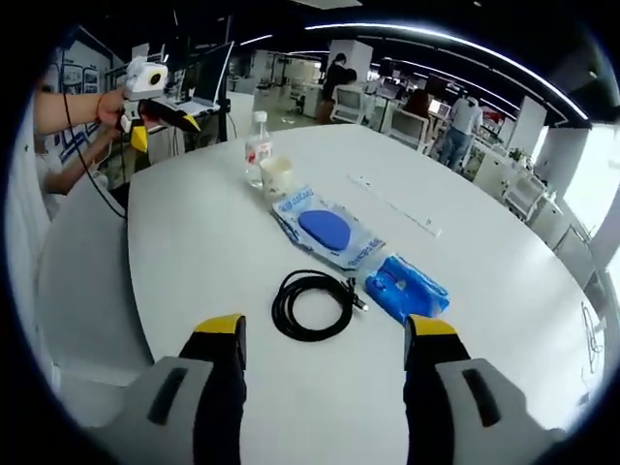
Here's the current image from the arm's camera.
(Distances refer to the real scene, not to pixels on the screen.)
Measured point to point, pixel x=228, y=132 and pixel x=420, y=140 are 206 cm apart.
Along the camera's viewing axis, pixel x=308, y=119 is 386 cm out.
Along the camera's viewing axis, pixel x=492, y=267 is 37 cm out.
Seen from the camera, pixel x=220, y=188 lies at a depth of 45 cm.
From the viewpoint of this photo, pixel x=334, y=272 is 32 cm away.
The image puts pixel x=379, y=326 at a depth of 26 cm.
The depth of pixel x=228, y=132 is 183 cm.
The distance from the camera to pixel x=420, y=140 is 191 cm.
